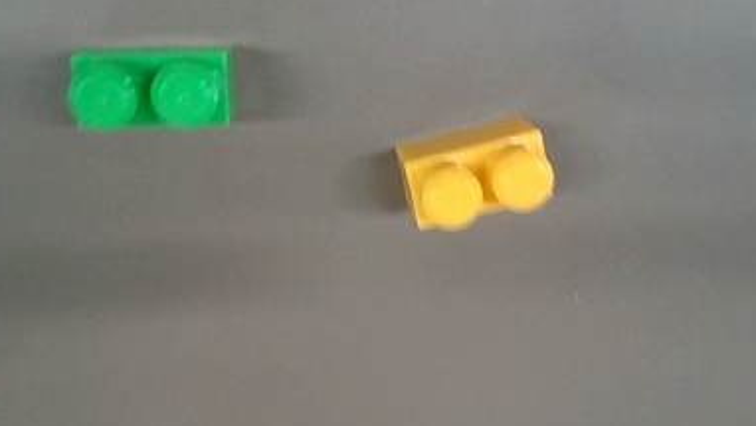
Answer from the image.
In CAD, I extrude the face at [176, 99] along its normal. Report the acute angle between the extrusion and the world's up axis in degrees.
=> 2
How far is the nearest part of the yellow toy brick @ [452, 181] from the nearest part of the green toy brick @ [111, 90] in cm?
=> 7.5
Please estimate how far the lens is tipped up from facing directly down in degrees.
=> 18
